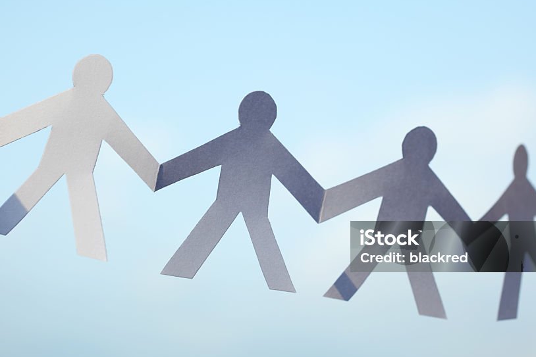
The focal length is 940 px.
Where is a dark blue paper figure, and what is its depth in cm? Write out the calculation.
Position in the image: (242, 190)
Opposite edges: (192, 277), (267, 94)
Apparent span = √((267 - 192)² + (277 - 94)²) = 198 px
True span ≈ 10.7 cm
Distance from the camera = focal length × true span / apparent span = 940 × 10.7 / 198 = 50.8 cm
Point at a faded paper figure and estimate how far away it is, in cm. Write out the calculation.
Position in the image: (526, 238)
Opposite edges: (515, 317), (517, 148)
Apparent span = √((517 - 515)² + (317 - 148)²) = 169 px
True span ≈ 9.3 cm
Distance from the camera = focal length × true span / apparent span = 940 × 9.3 / 169 = 51.7 cm
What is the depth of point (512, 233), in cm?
51.7
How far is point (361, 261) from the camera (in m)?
0.506
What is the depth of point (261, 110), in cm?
51.0
